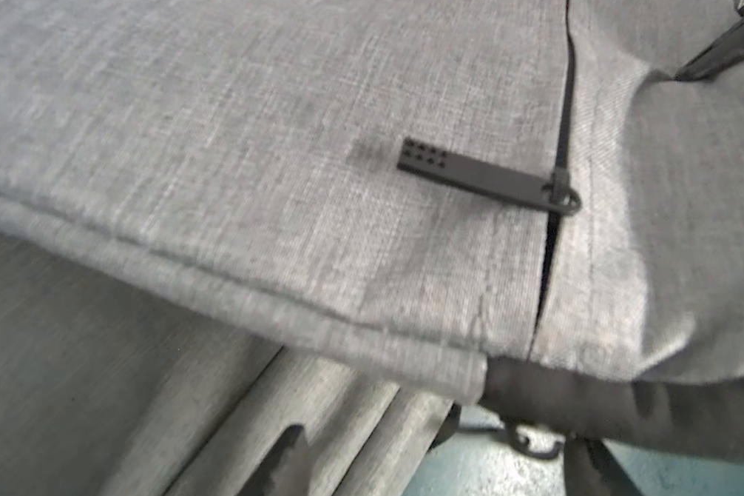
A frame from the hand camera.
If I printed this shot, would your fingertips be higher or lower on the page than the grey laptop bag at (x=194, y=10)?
lower
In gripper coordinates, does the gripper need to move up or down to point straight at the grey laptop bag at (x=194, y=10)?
up
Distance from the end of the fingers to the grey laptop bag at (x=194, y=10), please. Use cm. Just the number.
10.4
